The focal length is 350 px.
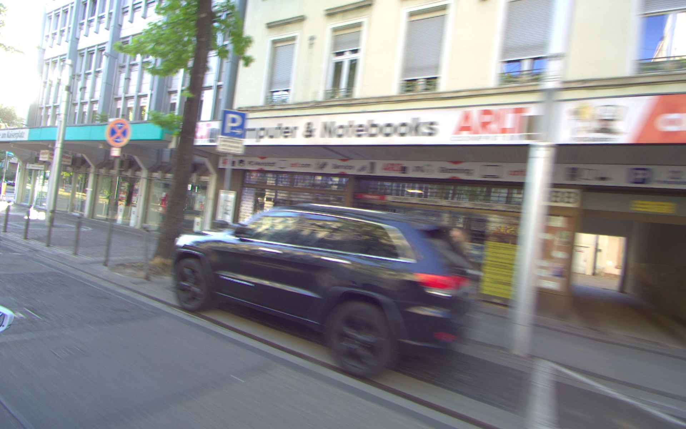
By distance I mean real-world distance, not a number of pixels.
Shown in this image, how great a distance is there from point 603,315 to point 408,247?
826cm

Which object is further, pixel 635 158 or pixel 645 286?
pixel 645 286

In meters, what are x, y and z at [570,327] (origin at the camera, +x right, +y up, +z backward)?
(4.48, -1.96, -6.99)

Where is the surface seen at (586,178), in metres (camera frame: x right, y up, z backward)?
(5.05, 0.92, -7.35)

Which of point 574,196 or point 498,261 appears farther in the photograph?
point 498,261

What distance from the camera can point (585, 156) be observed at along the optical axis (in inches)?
273

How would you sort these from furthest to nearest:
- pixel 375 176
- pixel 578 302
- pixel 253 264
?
pixel 578 302
pixel 375 176
pixel 253 264

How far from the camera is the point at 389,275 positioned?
371 centimetres

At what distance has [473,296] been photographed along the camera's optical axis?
13.4ft

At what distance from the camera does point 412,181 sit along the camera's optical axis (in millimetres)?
9724

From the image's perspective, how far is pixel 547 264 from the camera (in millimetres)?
7696

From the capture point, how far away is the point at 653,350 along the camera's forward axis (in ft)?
19.9

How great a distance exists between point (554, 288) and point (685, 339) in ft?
9.03

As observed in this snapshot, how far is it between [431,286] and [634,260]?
643 inches

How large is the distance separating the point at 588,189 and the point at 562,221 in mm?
850

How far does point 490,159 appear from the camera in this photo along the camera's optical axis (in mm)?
8044

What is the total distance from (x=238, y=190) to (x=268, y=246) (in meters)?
8.75

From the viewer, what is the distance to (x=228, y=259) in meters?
4.86

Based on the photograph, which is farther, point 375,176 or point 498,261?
point 375,176

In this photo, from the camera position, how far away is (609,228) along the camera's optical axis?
53.7 feet

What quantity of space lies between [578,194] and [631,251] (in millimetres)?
11451

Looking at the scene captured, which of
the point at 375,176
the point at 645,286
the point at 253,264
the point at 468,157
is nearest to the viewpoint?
the point at 253,264

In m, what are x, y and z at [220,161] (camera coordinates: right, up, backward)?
(-4.69, 2.28, -13.29)
